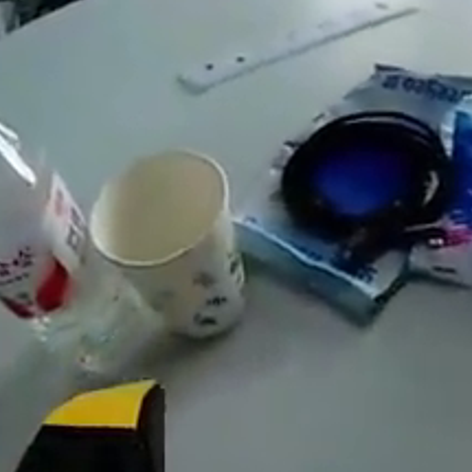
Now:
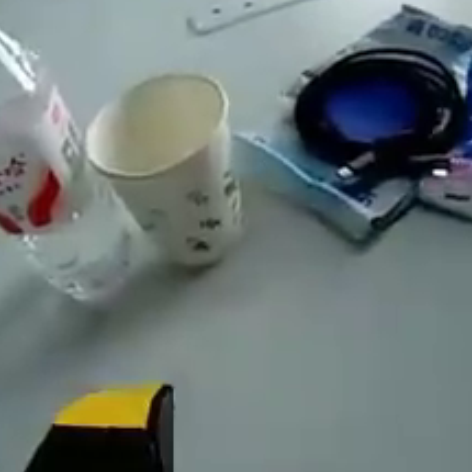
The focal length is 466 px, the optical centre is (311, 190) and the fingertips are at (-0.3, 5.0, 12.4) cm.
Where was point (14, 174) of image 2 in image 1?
[22, 265]
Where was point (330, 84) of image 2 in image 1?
[318, 153]
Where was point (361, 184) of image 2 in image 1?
[356, 259]
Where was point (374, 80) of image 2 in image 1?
[361, 146]
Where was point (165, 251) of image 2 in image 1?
[171, 323]
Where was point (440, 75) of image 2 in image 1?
[425, 137]
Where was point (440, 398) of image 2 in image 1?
[439, 460]
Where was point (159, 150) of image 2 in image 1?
[163, 238]
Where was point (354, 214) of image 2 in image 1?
[357, 292]
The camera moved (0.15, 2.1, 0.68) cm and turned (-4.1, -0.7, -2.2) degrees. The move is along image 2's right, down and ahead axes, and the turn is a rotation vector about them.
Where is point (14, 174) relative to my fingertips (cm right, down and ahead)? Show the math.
Same point in image 1: (22, 265)
Lens distortion: too large to triangulate
Estimated depth ≈ 15.9 cm
Right of the camera ≈ -11.9 cm
Down from the camera ≈ -0.6 cm
Offset = (right, down, depth) - fingertips = (-11.9, -0.6, 15.9) - (-0.3, 5.0, 12.4) = (-11.6, -5.6, 3.5) cm
Would closing now pinch that exact spot? no
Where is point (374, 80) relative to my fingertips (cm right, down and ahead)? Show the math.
Same point in image 1: (361, 146)
Lens distortion: too large to triangulate
Estimated depth ≈ 31.0 cm
Right of the camera ≈ 4.3 cm
Down from the camera ≈ -7.5 cm
Offset = (right, down, depth) - fingertips = (4.3, -7.5, 31.0) - (-0.3, 5.0, 12.4) = (4.6, -12.5, 18.6) cm
Would closing now pinch that exact spot? no
